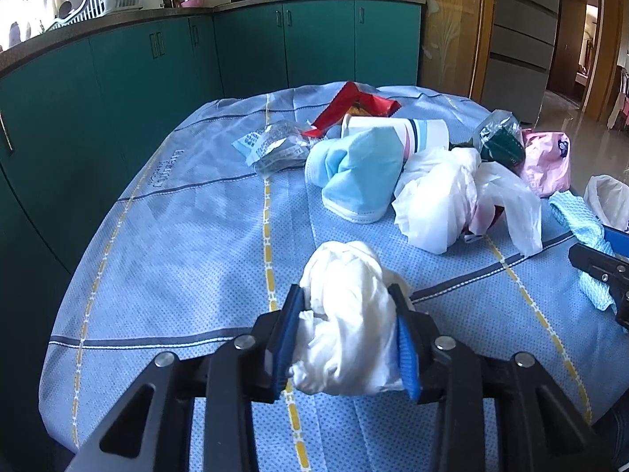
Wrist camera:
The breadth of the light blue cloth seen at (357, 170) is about 5.9 centimetres.
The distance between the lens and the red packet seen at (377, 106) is 25.5 centimetres.
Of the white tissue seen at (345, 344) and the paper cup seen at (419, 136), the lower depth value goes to the white tissue.
